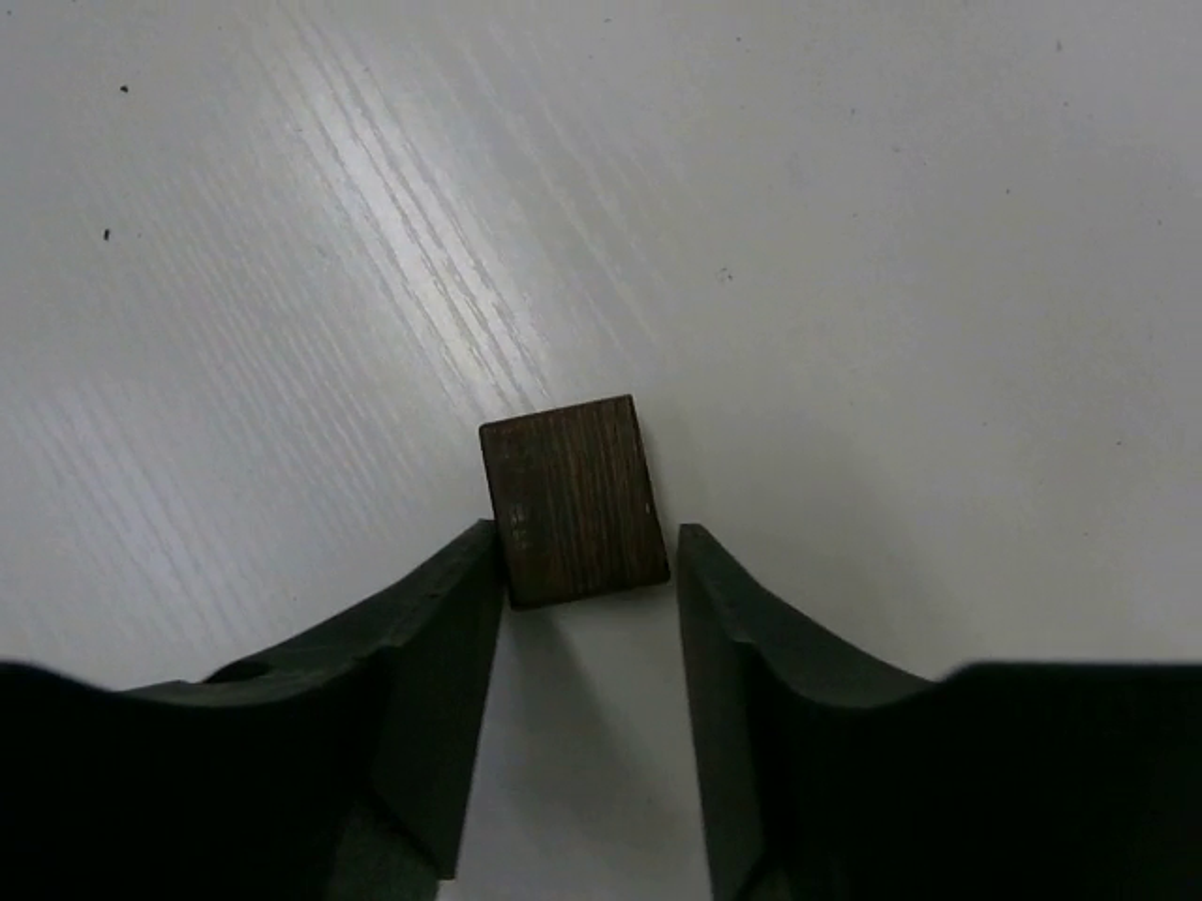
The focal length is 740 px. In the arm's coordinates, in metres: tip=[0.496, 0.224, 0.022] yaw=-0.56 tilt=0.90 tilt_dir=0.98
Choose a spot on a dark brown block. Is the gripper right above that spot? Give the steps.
Dark brown block: at (570, 479)
Where the gripper would land: (588, 539)
Gap right in the picture ~ -0.004 m
Gap up in the picture ~ 0.013 m
Picture right, in the arm's axes = (cos(yaw), sin(yaw)) = (cos(-0.56), sin(-0.56)) = (0.847, -0.531)
Picture up, in the arm's axes = (-sin(yaw), cos(yaw)) = (0.531, 0.847)
Move = gap right * picture right + gap up * picture up = -0.004 * (0.847, -0.531) + 0.013 * (0.531, 0.847) = (0.004, 0.013) m
Target = tip + move = (0.496, 0.224) + (0.004, 0.013) = (0.500, 0.237) m
Length of the move = sqrt(0.004**2 + 0.013**2) = 0.014 m
Lined up (within 0.02 m)? 0.014 < 0.02, so yes
